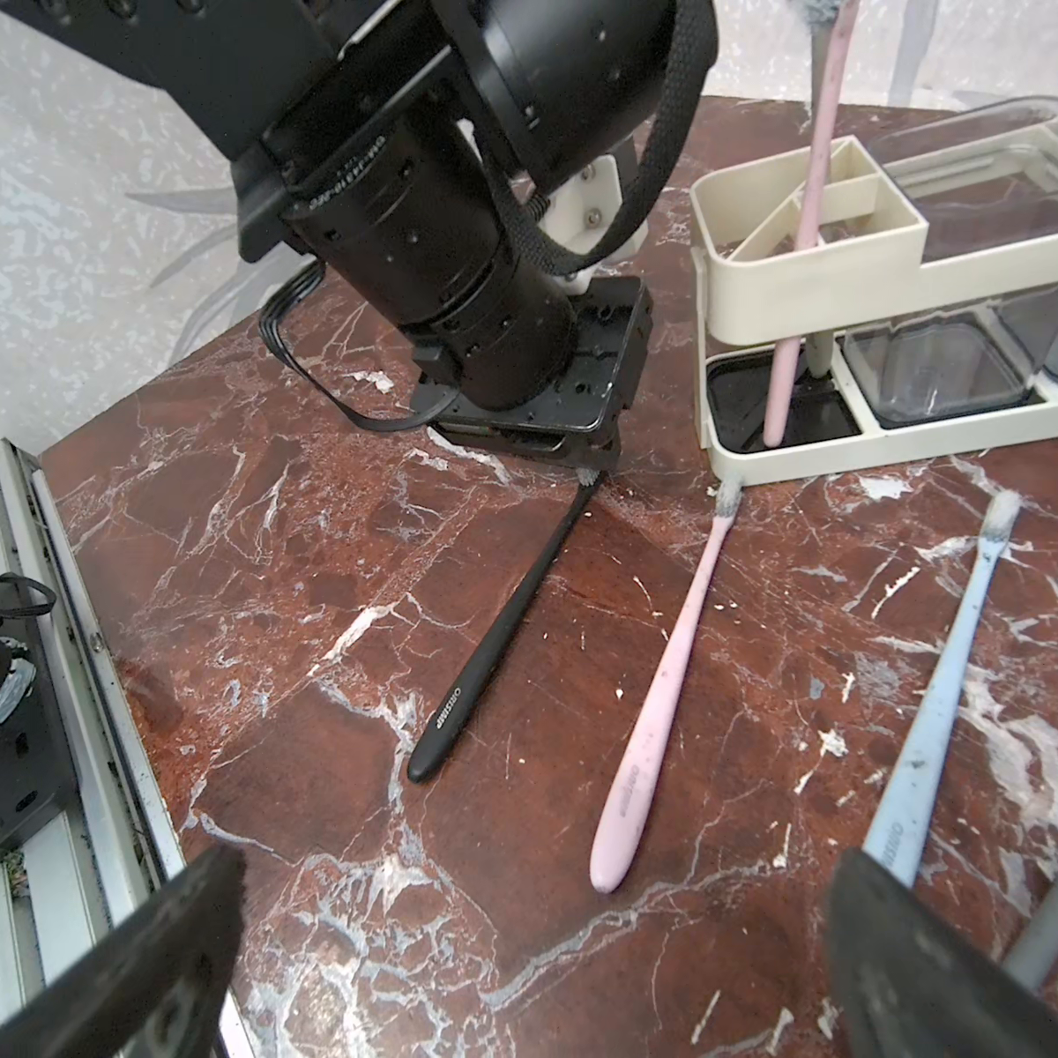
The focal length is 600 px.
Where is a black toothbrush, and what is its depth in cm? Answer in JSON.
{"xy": [463, 696], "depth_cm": 26.5}
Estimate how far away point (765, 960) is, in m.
0.190
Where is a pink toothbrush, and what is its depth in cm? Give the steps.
Position in the image: (639, 765)
Edges: (600, 891), (729, 480)
Span in pixels = √((729 - 600)² + (891 - 480)²) = 431 px
Actual span ≈ 17.7 cm
Distance from the camera = focal length · actual span / span in pixels = 600 · 17.7 / 431 = 24.6 cm
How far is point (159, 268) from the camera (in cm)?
57.0
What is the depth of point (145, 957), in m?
0.072
